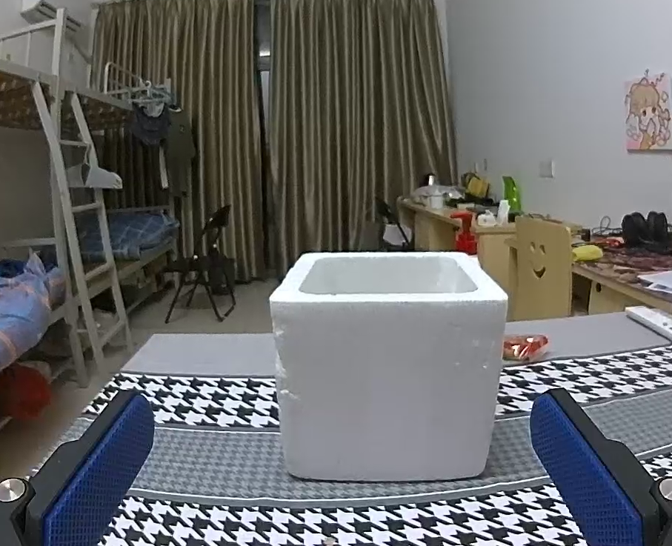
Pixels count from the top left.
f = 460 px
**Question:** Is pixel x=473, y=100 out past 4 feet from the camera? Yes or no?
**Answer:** Yes

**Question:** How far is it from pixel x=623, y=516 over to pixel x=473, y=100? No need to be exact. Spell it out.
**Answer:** Twelve feet

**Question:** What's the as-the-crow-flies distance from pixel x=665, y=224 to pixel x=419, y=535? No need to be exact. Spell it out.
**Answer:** Five feet

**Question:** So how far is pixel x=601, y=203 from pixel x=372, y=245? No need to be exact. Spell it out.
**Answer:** Seven feet

